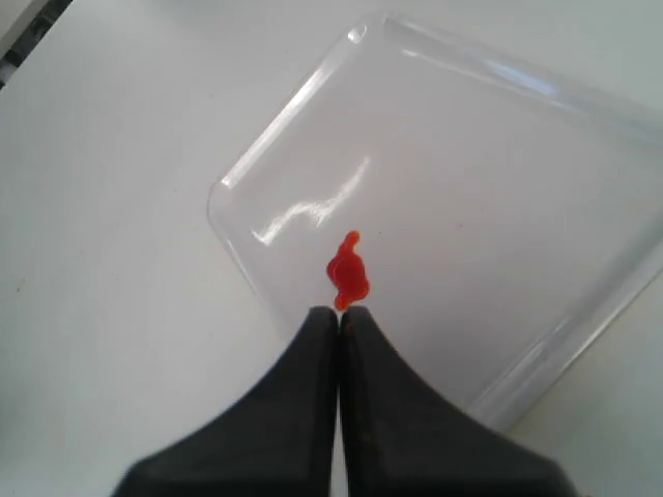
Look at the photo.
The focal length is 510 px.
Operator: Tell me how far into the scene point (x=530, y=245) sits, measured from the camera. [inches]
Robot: about 8.9 inches
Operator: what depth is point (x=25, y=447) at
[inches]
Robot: about 15.2 inches
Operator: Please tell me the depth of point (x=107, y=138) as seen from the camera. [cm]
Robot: about 54.2 centimeters
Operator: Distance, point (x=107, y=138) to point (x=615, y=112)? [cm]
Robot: about 48.0 centimeters
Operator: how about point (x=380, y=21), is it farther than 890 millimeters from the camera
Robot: nope
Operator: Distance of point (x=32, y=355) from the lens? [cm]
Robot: about 43.7 centimeters
